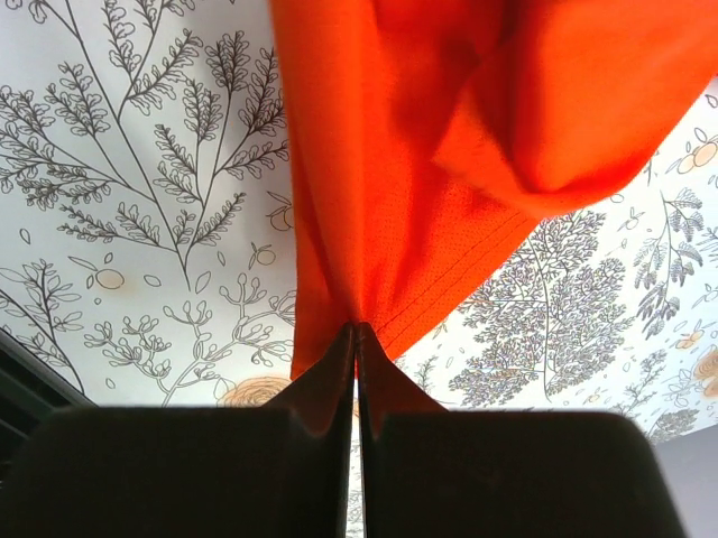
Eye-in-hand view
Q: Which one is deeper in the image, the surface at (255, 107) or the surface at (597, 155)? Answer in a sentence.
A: The surface at (597, 155), it's more distant.
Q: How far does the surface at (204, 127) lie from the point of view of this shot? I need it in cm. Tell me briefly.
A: About 12.9 cm from the camera.
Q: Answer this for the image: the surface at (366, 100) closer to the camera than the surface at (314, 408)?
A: No.
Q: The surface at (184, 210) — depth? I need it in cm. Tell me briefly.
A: About 14.4 cm from the camera.
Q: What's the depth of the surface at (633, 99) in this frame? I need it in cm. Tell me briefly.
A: Maybe 14.8 cm.
